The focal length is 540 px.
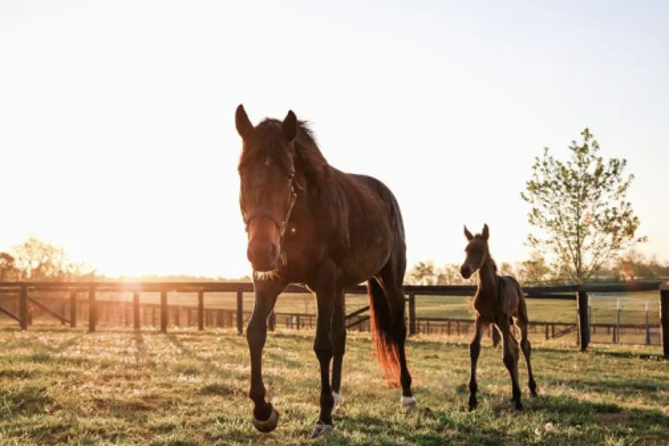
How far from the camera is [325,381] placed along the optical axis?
525 centimetres

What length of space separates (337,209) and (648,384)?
7.01 meters

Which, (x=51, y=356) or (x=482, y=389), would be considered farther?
(x=51, y=356)

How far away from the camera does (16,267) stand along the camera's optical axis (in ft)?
200

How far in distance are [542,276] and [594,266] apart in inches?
107

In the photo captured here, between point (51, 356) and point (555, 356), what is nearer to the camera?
point (51, 356)

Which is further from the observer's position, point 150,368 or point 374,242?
point 150,368

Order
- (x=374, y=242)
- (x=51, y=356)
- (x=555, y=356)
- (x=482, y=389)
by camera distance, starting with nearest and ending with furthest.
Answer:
(x=374, y=242) < (x=482, y=389) < (x=51, y=356) < (x=555, y=356)

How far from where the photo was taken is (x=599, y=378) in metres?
9.82

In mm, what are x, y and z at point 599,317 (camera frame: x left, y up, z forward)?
(-28709, -10310, 60449)

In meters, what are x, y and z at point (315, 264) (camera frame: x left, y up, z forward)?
(0.18, -0.39, 5.06)

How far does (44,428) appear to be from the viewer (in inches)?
208

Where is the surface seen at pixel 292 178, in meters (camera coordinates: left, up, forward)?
(0.36, 0.38, 4.57)

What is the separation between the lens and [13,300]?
3699 centimetres

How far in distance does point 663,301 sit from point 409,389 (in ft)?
33.6

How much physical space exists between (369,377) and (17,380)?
549 cm

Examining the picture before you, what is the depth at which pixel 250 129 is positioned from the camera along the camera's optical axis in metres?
4.51

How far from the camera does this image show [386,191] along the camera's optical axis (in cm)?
787

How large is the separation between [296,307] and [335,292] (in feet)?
233

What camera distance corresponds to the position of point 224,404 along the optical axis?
661 centimetres

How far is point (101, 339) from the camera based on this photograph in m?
15.3

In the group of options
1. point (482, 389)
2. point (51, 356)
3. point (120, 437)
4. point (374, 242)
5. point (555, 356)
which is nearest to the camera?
point (120, 437)

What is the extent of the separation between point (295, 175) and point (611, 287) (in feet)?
40.7
